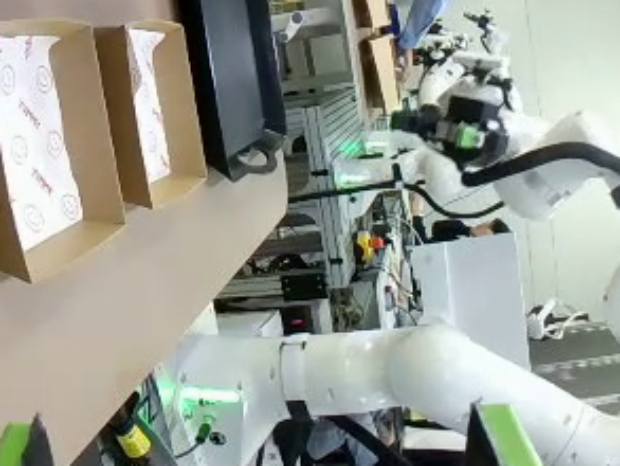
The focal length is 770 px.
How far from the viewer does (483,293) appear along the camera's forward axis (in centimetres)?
273.7

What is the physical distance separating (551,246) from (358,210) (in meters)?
2.054

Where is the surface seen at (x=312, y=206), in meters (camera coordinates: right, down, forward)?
(0.007, -0.087, 2.556)

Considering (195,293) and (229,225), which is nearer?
(195,293)

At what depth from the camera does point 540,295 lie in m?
4.367

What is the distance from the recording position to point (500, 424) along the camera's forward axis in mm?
126

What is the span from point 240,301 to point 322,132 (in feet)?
2.207

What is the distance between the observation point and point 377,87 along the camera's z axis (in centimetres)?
252.5

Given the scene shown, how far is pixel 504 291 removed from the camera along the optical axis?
2.730 meters

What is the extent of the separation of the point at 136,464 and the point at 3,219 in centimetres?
51.4

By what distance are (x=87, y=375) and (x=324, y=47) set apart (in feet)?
8.336

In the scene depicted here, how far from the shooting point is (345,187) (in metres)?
2.550

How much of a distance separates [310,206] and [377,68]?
0.510m

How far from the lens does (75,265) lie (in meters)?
0.504

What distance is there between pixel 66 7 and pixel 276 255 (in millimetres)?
2185

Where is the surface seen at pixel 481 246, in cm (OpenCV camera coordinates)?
(61.5, 5.3, 270.8)

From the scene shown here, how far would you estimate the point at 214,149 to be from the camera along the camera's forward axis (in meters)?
0.770

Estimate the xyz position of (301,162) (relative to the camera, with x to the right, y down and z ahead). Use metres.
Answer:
(-0.028, -0.241, 2.613)

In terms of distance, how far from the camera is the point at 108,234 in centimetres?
50.7
